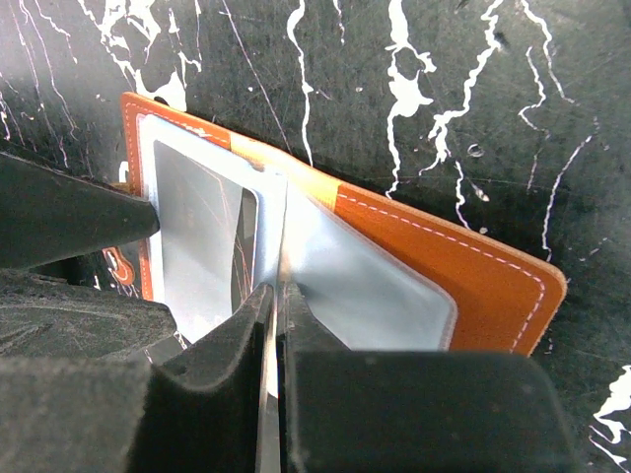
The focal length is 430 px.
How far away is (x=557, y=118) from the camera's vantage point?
0.287 feet

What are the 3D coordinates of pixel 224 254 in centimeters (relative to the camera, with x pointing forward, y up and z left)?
(14.9, -0.6, 3.2)

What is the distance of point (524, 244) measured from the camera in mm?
101

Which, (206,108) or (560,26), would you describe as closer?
(560,26)

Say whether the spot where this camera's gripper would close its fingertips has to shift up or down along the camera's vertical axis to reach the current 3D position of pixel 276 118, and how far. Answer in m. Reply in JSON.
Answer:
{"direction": "up", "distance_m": 0.054}

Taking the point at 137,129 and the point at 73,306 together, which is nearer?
the point at 73,306

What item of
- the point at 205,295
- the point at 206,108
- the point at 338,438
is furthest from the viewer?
the point at 205,295

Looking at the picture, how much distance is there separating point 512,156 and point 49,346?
127mm

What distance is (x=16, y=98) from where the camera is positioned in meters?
0.219

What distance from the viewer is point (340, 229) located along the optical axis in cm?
11.9

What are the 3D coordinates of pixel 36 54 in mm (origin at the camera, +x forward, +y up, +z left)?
(190, 84, 128)

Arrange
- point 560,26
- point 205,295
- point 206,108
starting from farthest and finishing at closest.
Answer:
point 205,295 → point 206,108 → point 560,26

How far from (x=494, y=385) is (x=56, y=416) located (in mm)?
32

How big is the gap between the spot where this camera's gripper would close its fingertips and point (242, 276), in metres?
0.012

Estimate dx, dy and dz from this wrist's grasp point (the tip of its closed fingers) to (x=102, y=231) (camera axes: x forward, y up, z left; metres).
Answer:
(0.015, 0.021, 0.069)

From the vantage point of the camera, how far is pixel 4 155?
0.447 ft

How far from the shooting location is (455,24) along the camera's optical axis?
0.091 metres

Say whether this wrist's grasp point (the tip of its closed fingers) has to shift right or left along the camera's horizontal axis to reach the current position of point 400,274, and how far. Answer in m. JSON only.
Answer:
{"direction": "right", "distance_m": 0.036}

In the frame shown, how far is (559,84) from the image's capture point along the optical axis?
85 millimetres

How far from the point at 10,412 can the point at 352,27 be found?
0.102m

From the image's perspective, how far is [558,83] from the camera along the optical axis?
8.5 cm

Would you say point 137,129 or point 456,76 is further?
point 137,129

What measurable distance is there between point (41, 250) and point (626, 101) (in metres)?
0.182

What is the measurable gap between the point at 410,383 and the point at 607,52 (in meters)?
0.079

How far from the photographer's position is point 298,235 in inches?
5.11

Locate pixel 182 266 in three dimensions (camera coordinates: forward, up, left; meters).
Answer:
(0.169, -0.012, 0.053)

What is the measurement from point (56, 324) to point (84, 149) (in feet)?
0.387
